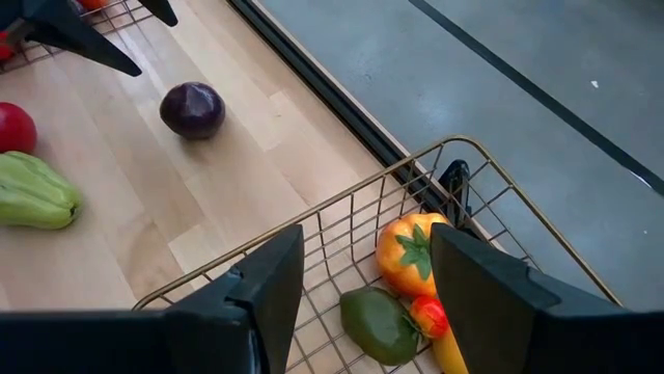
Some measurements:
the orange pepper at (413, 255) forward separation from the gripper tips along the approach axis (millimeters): 161
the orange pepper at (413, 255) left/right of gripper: right
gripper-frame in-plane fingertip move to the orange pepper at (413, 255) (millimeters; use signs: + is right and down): 58, 103
